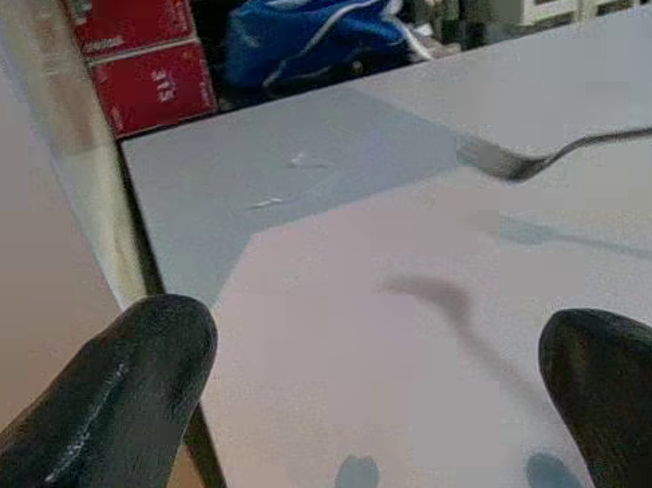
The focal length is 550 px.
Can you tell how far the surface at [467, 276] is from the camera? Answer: ~32.8 centimetres.
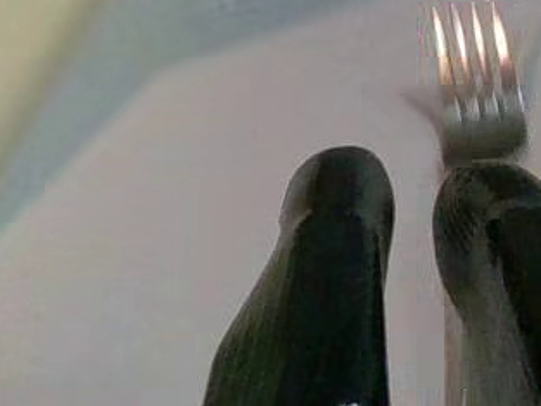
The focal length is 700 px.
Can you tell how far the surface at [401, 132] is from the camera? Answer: ~19.7 centimetres.
